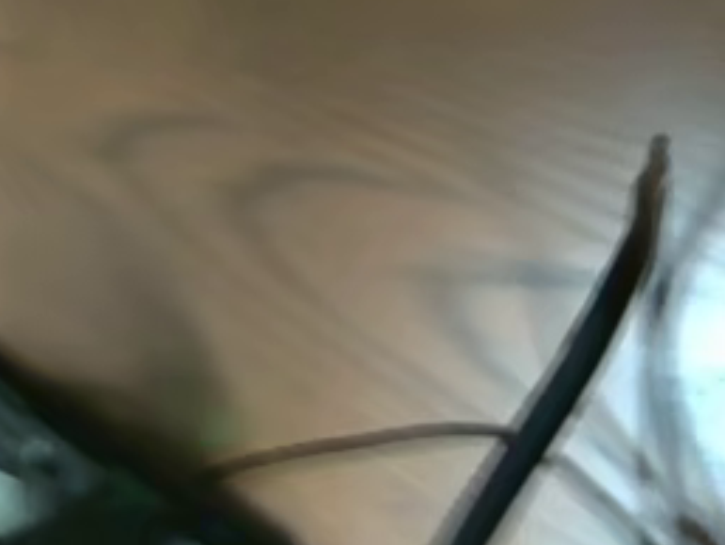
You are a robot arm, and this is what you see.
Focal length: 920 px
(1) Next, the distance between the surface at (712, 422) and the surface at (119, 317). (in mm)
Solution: The distance is about 313 mm.
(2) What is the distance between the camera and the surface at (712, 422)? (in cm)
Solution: It's about 31.0 cm away.
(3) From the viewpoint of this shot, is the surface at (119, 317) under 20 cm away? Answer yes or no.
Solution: No.
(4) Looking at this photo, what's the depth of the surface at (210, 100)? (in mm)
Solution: Depth: 416 mm.
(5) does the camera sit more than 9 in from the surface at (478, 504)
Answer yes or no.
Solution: Yes.
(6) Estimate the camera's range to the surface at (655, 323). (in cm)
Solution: Somewhere near 31.3 cm.
